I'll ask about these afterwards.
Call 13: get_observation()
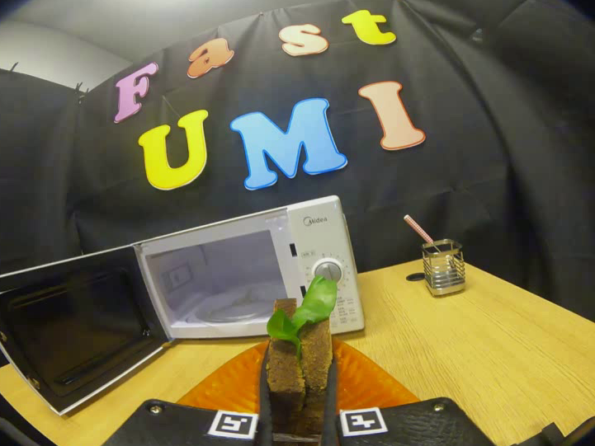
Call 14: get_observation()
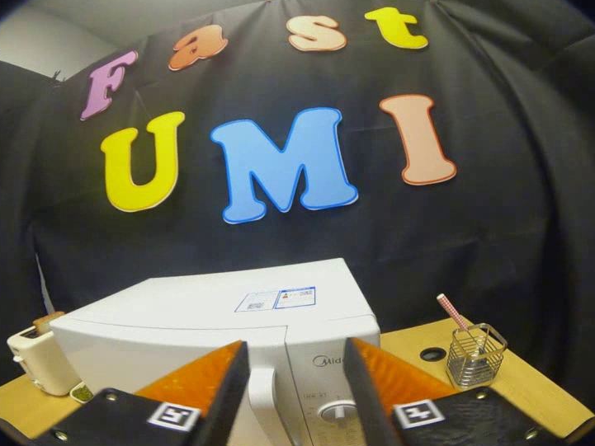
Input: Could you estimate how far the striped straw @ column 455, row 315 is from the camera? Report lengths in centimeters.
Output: 34.2 centimeters
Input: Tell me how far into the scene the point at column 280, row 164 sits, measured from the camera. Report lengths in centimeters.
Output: 63.5 centimeters
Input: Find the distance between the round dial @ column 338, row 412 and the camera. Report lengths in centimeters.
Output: 17.9 centimeters
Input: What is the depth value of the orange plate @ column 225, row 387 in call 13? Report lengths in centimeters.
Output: 8.4 centimeters
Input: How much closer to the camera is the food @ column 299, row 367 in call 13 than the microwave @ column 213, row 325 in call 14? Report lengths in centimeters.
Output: 11.7 centimeters
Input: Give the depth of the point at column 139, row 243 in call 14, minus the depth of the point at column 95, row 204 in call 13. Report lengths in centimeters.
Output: -25.3 centimeters
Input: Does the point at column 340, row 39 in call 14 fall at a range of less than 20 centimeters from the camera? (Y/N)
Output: N
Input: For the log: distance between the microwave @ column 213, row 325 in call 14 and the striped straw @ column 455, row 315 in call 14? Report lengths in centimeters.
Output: 34.6 centimeters
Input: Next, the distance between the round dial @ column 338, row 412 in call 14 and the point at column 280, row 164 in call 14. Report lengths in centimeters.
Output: 58.1 centimeters
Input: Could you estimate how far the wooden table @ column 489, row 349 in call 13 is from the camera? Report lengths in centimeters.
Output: 22.5 centimeters
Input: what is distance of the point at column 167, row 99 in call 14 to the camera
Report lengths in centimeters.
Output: 68.2 centimeters
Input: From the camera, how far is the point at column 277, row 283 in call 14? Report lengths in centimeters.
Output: 34.0 centimeters
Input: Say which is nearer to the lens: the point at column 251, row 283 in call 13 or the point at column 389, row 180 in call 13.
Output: The point at column 251, row 283 in call 13
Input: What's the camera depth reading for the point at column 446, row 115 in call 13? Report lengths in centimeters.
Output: 69.8 centimeters
